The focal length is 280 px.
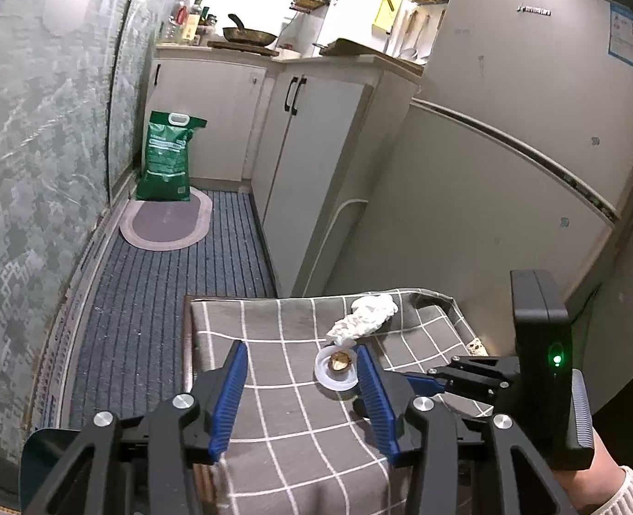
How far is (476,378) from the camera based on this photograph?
0.172 m

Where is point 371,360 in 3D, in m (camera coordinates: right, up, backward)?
(0.021, -0.038, -0.100)

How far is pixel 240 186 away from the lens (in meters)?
1.431

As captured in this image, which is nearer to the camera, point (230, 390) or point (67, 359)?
point (230, 390)

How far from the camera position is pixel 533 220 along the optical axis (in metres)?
0.247

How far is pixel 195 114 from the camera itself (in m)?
1.109

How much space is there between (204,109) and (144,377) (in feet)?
3.734

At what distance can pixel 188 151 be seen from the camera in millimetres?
1211

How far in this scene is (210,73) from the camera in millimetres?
1010

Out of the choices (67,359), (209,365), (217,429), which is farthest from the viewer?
(67,359)

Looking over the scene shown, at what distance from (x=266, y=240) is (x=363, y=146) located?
1.965ft

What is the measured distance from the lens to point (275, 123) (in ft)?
3.452

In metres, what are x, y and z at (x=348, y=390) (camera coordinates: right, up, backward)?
(0.027, -0.108, -0.211)

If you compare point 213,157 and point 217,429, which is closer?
point 217,429

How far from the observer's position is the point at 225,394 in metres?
0.079

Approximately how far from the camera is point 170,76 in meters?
0.951

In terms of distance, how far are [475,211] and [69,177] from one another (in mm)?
821

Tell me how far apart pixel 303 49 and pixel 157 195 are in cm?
107.4

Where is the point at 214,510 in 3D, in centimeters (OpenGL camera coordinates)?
(-5.3, -13.5, -9.9)

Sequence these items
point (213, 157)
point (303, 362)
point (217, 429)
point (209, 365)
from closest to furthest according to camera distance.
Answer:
1. point (217, 429)
2. point (209, 365)
3. point (303, 362)
4. point (213, 157)

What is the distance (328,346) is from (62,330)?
64.1 centimetres

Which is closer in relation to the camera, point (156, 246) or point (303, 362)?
point (303, 362)

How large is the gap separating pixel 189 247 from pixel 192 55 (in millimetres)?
879
